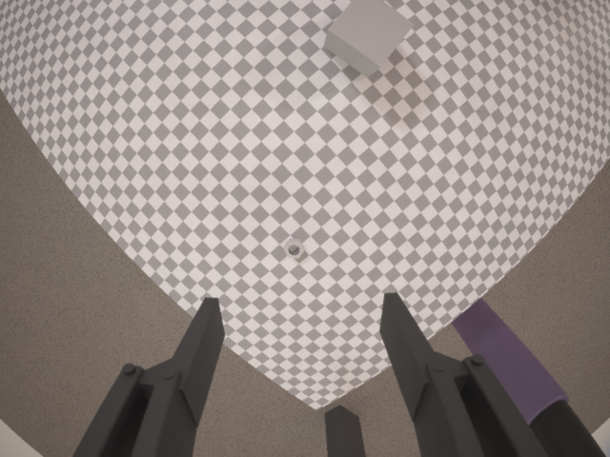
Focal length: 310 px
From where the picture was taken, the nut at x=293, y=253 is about 22.6 centimetres away.
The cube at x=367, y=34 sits 15.0 centimetres from the camera.
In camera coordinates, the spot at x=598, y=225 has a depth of 108.7 centimetres.
